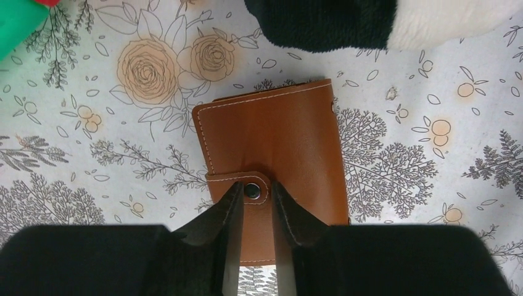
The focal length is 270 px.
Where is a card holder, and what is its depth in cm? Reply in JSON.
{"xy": [271, 135], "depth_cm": 14.0}
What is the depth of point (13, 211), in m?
0.194
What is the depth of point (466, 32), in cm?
8.5
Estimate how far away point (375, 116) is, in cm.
15.7
